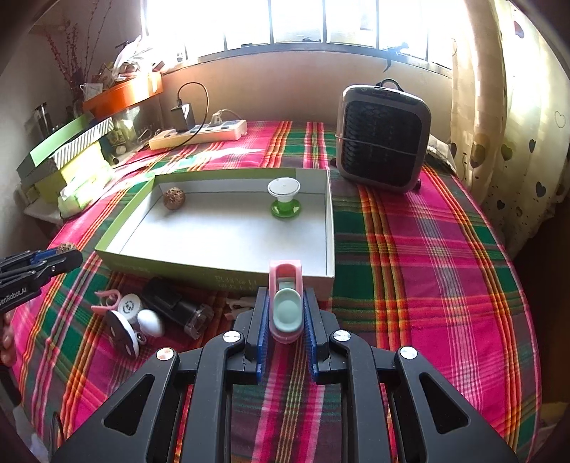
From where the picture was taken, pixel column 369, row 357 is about 6.5 cm away.
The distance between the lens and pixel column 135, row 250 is 21.4 cm.
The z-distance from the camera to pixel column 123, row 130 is 45.3 cm.
